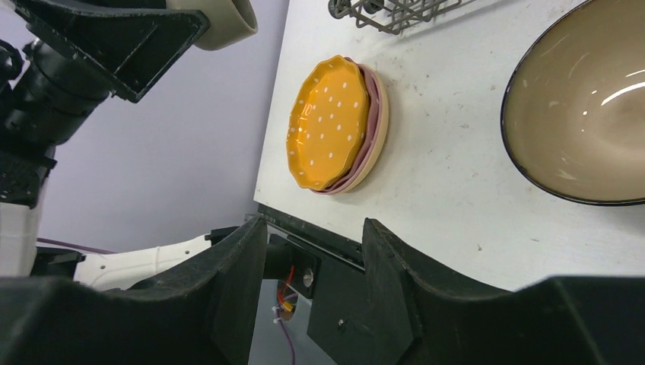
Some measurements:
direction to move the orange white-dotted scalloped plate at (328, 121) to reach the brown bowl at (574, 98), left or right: right
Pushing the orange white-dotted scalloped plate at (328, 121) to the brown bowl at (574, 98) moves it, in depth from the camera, closer
